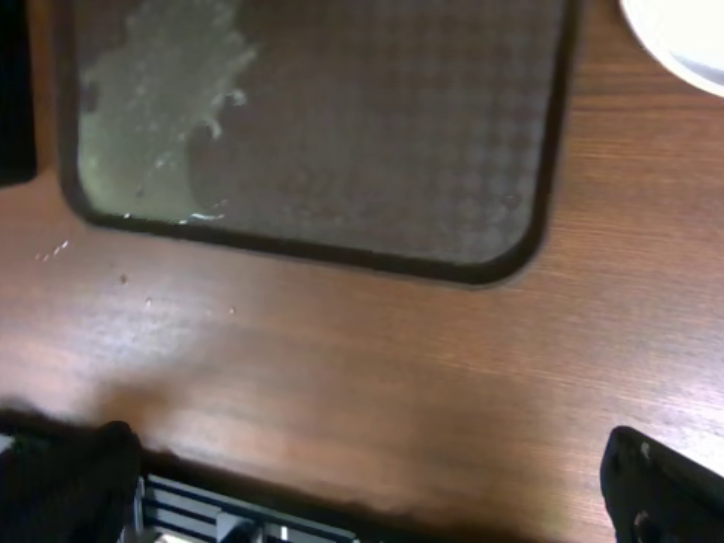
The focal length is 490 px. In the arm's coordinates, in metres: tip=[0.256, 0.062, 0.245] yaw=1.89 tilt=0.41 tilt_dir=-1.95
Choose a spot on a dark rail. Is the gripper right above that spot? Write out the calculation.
Dark rail: at (193, 506)
Spot straight below the gripper: (489, 264)
Error right in the picture: about -0.251 m
Error up in the picture: about -0.237 m
Picture right, in the arm's axes = (cos(yaw), sin(yaw)) = (cos(1.89), sin(1.89)) = (-0.314, 0.949)
Picture up, in the arm's axes = (-sin(yaw), cos(yaw)) = (-0.949, -0.314)
Move = error right * picture right + error up * picture up = -0.251 * (-0.314, 0.949) + (-0.237) * (-0.949, -0.314) = (0.304, -0.164) m
Target = tip + move = (0.256, 0.062) + (0.304, -0.164) = (0.560, -0.102) m
Length of the move = sqrt(0.304^2 + (-0.164)^2) = 0.345 m
Lined up (within 0.02 m)? 0.345 >= 0.02, so no
